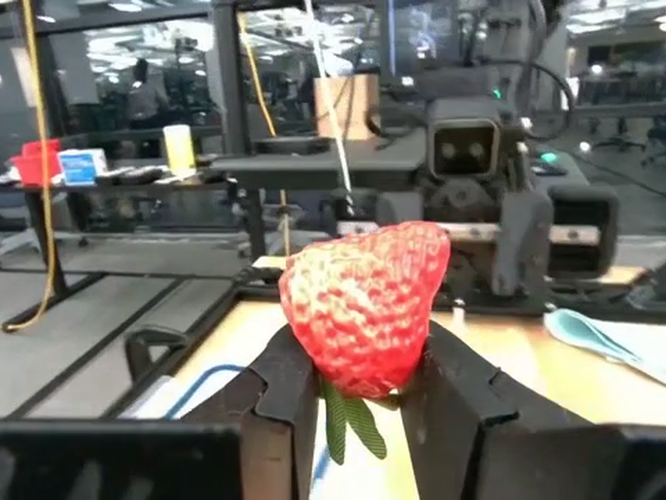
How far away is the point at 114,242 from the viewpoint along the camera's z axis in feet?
12.203

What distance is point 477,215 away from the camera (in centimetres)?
31.0

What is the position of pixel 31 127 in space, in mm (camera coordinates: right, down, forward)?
(-2302, -937, 3319)

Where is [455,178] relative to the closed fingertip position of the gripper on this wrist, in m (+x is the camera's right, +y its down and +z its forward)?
(0.079, -0.070, 0.206)

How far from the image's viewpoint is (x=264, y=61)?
3278 mm

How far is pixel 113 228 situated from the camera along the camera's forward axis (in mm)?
3745

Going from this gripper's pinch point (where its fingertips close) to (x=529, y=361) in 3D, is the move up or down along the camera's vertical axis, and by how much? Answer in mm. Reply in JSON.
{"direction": "down", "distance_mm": 99}

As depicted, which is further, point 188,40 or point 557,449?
point 188,40

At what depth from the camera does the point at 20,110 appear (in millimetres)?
3374

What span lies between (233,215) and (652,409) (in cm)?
339.4

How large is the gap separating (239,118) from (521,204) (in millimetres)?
884

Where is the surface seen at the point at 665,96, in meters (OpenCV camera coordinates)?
(2.186, -1.011, 3.016)

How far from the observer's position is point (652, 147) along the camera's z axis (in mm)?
3132

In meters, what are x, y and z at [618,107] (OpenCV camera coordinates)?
(1.949, -0.975, 3.126)

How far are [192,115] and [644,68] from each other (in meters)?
3.188

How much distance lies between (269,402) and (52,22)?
14.285 feet

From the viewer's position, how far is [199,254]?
3357mm

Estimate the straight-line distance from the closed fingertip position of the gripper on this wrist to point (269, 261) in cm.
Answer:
68.0

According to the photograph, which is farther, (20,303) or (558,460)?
(20,303)

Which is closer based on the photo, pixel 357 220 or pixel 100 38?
pixel 357 220

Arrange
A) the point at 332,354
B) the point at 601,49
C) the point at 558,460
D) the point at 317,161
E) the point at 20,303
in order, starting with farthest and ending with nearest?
the point at 601,49, the point at 20,303, the point at 317,161, the point at 332,354, the point at 558,460

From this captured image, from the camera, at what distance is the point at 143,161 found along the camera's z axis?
224.3cm

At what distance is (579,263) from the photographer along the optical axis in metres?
0.303

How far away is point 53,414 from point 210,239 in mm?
2072

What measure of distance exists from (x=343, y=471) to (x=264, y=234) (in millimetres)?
2001

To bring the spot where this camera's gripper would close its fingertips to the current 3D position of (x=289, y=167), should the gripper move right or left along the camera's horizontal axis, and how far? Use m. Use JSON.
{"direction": "left", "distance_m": 0.101}

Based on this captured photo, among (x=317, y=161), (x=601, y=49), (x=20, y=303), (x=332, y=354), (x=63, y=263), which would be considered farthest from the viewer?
(x=63, y=263)
